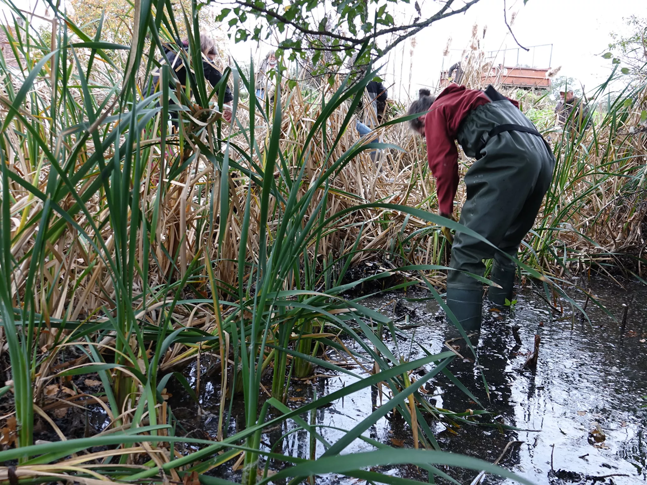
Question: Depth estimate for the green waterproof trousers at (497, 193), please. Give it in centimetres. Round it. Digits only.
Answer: 260

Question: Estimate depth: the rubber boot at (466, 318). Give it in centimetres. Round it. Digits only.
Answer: 255

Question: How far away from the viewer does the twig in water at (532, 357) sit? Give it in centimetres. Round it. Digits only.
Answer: 226

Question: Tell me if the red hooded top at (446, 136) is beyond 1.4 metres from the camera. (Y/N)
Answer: Y.

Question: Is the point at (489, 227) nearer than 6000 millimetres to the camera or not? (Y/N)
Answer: Y.

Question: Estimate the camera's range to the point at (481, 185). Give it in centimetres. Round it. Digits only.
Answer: 266

